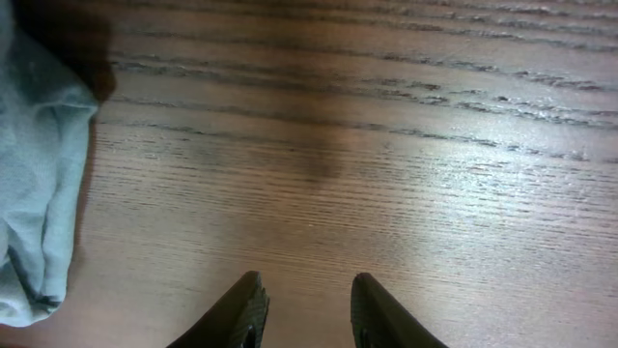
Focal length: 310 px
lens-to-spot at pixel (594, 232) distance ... 10.4 centimetres
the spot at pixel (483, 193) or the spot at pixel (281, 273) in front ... the spot at pixel (483, 193)
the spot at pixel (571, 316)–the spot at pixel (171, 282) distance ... 19.7 centimetres
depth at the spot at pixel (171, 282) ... 17.2 centimetres
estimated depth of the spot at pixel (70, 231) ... 13.7 centimetres
